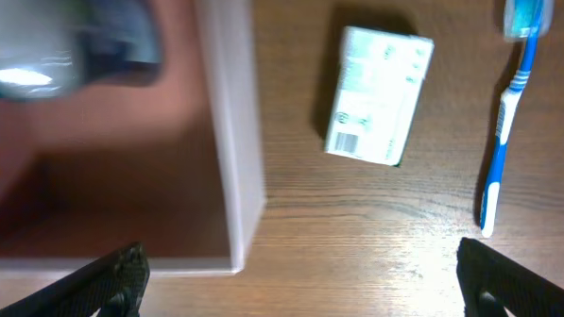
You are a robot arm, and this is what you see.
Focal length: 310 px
From the wrist camera, does the box @ 384,57 show up left or right of the gripper?

right

How much up or down, in gripper terms, separates the jaws' aim from the box @ 384,57, in millimetres?

42 up

Along the direction of approach, how far does the box @ 384,57 lie ahead of the tips, in millimetres?

132

